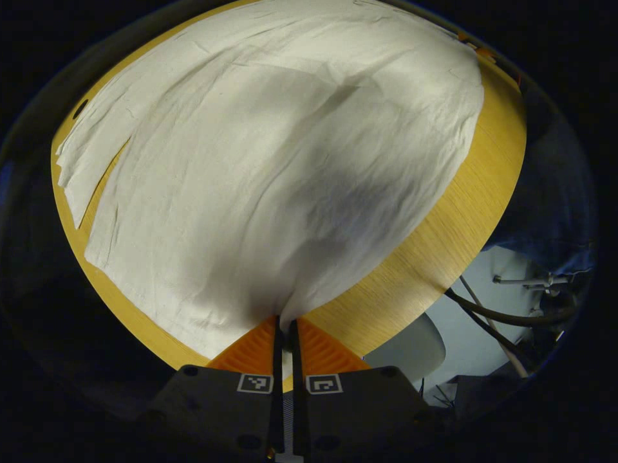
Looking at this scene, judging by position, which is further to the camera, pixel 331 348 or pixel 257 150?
pixel 257 150

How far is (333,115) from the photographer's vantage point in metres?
0.117

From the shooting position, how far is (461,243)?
12.4cm

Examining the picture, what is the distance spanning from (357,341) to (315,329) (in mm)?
47

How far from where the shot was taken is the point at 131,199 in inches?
5.18

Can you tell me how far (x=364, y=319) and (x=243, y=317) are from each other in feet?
0.293

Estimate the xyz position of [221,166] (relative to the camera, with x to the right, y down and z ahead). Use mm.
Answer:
(-59, -51, 125)

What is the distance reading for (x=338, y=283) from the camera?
0.132m

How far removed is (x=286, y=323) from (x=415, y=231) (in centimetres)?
11.4

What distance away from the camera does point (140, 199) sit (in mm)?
131

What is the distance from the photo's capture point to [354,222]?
12.7 centimetres

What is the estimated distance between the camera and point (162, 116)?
12.0 centimetres

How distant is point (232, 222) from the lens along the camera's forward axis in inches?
5.09

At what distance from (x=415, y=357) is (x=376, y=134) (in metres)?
0.488

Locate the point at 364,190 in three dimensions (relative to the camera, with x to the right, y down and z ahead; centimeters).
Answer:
(3.5, -2.9, 12.3)

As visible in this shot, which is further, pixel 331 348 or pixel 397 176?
pixel 397 176

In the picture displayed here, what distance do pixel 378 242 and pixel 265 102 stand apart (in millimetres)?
135

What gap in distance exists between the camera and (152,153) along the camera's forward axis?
0.410 ft

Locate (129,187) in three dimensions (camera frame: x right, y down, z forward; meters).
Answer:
(-0.162, -0.047, 0.130)

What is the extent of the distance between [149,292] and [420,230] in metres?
0.232
